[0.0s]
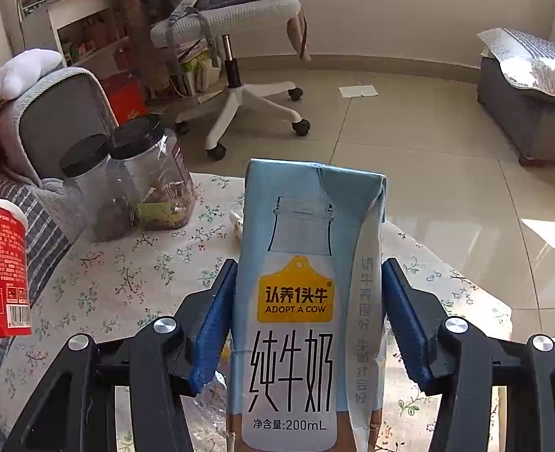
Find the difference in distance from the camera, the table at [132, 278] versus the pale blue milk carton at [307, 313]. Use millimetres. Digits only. 320
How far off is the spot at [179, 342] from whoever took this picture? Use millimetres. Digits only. 77
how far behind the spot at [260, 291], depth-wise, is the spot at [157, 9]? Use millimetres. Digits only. 794
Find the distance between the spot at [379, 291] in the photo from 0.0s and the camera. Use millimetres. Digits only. 101
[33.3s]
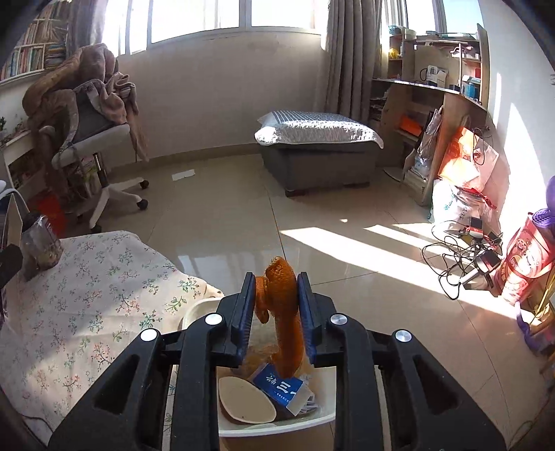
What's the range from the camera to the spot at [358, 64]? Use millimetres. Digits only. 1130
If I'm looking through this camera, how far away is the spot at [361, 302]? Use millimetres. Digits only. 606
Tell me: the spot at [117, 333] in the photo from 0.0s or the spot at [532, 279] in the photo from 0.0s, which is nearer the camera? spot at [117, 333] in the photo from 0.0s
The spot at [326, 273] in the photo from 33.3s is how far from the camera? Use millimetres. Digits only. 706
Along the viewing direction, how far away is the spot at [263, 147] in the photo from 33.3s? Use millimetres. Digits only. 1336
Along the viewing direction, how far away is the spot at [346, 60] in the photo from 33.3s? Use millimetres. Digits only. 1133
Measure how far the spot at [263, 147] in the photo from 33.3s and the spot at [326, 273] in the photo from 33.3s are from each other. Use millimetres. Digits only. 959
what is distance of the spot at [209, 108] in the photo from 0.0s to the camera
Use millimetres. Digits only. 1163
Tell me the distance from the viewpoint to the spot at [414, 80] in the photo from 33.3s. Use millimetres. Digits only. 1148
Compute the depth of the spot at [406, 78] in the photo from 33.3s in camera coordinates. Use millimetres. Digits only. 1185
